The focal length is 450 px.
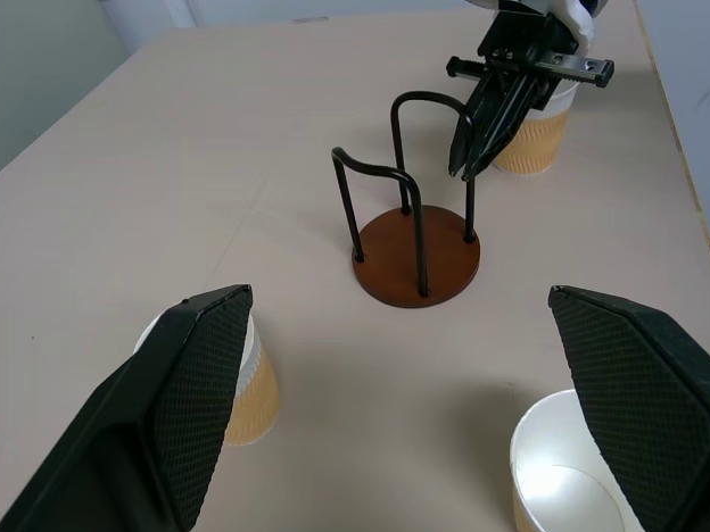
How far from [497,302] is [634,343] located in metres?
0.271

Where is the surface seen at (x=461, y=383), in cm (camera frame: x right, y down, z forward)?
(7.3, 8.0, 30.5)

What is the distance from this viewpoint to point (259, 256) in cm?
41.0

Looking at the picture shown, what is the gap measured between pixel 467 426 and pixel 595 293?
21.6cm

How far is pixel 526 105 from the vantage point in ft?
0.949

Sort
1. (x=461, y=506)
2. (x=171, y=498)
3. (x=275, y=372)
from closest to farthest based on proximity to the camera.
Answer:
(x=171, y=498), (x=461, y=506), (x=275, y=372)

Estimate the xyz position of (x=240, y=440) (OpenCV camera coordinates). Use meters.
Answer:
(-0.077, 0.118, 0.299)

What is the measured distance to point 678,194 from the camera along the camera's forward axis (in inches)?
14.58

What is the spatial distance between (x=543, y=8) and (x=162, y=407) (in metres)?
0.306

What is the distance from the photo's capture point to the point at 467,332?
32.7cm

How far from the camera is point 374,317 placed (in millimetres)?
349

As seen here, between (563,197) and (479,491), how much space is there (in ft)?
0.842

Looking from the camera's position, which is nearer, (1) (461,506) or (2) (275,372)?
(1) (461,506)

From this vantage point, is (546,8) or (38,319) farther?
(38,319)

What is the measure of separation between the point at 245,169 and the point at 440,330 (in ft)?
0.956

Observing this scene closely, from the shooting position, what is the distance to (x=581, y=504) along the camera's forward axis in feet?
0.801

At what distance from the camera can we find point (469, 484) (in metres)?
0.264

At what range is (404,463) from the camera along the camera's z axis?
0.916ft

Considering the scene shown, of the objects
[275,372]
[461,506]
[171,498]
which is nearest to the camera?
[171,498]

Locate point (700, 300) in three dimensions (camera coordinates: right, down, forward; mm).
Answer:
(242, 24, 310)

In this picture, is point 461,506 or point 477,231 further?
point 477,231

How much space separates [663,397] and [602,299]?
0.078 ft

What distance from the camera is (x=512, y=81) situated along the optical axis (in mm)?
284
